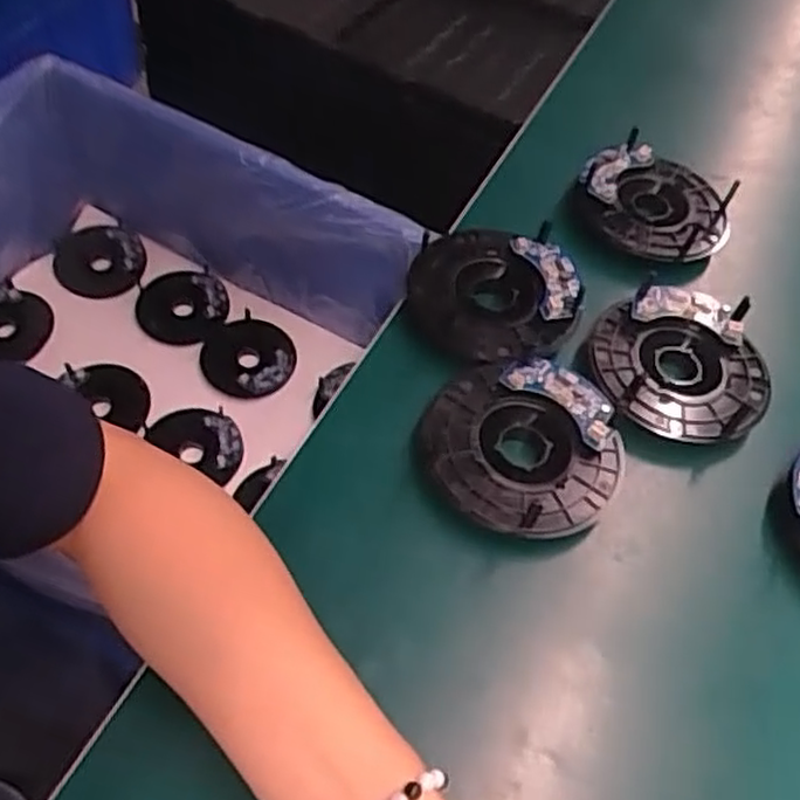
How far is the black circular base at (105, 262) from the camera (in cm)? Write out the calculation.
Opposite edges: (52, 262), (146, 262)
Real span ≈ 11.0 cm
Span in pixels = 146 − 52 = 94 px
Focal length ≈ 800 px
Distance = focal length × real span ÷ span in pixels = 800 × 11.0 ÷ 94 = 93.6 cm
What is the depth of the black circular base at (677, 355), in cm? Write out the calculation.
Opposite edges: (586, 364), (766, 364)
Real span ≈ 10.2 cm
Span in pixels = 766 − 586 = 180 px
Distance = focal length × real span ÷ span in pixels = 800 × 10.2 ÷ 180 = 45.3 cm
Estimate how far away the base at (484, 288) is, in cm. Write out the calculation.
Opposite edges: (406, 296), (583, 296)
Real span ≈ 10.5 cm
Span in pixels = 583 − 406 = 177 px
Distance = focal length × real span ÷ span in pixels = 800 × 10.5 ÷ 177 = 47.5 cm
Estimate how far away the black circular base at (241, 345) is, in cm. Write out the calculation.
Opposite edges: (199, 356), (297, 356)
Real span ≈ 10.8 cm
Span in pixels = 297 − 199 = 98 px
Distance = focal length × real span ÷ span in pixels = 800 × 10.8 ÷ 98 = 88.2 cm
